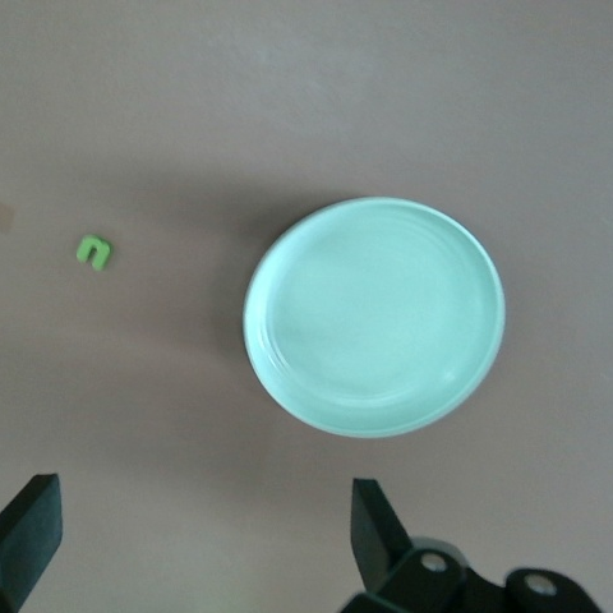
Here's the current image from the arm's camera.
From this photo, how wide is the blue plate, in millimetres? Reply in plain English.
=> The width across the blue plate works out to 197 millimeters.
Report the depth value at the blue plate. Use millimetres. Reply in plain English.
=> In this image, the depth of the blue plate is roughly 401 millimeters.
